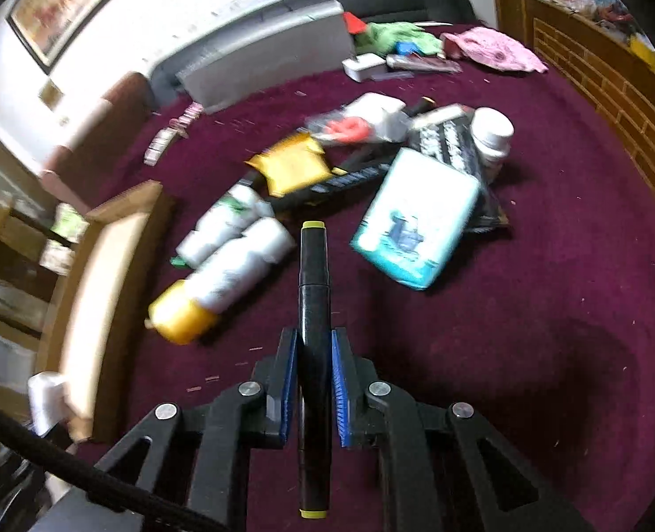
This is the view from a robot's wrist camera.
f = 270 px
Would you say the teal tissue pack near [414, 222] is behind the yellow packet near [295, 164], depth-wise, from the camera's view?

Nope

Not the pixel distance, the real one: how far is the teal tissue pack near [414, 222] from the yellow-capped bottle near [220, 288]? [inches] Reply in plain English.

About 5.2 in, straight-line.

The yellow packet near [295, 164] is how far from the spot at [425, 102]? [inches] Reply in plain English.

Roughly 6.0 in in a straight line.

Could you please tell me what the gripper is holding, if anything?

A black marker-like pen

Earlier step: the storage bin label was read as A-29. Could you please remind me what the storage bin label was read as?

A-29

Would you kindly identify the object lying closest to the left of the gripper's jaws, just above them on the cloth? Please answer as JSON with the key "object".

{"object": "white bottle with a yellow cap"}

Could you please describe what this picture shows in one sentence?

A gripper holds a black pen with yellow-green ends over a dark purple cloth, on which there are white bottles, a teal and white pack, a yellow packet and various other small items.

